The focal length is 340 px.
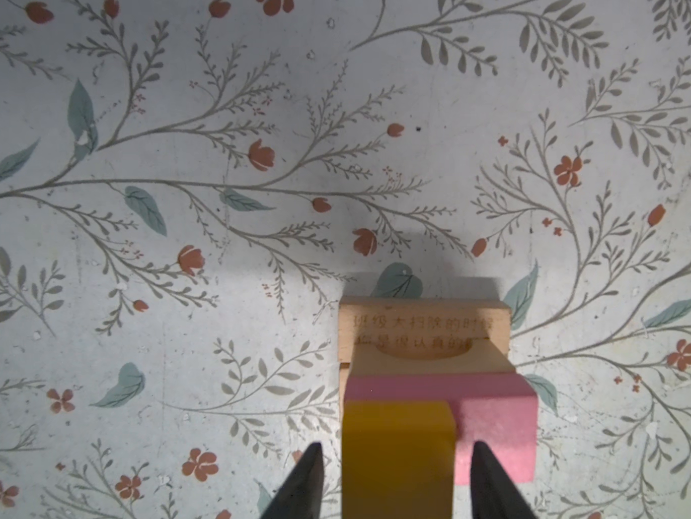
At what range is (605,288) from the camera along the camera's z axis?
0.145m

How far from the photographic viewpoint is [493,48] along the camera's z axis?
139 millimetres

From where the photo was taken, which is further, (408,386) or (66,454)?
(66,454)

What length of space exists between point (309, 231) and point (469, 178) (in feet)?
0.245

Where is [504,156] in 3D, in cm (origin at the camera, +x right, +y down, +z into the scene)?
(7.1, -4.3, 14.3)

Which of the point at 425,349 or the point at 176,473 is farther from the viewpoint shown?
the point at 176,473

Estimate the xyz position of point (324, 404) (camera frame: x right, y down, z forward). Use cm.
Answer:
(-0.9, 6.6, 16.6)

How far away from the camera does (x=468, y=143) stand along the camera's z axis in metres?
0.144

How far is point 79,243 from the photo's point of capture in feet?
0.548

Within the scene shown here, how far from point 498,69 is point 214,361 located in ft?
0.580

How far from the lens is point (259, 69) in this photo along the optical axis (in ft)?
0.493

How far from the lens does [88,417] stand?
177mm

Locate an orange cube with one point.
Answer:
(396, 469)

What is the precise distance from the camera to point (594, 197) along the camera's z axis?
0.463ft

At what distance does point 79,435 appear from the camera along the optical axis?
0.587 feet

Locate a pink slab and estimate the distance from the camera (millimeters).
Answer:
(492, 426), 97 millimeters

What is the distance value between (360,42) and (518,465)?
16.0 cm

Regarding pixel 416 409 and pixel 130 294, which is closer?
pixel 416 409

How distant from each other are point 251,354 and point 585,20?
0.664ft
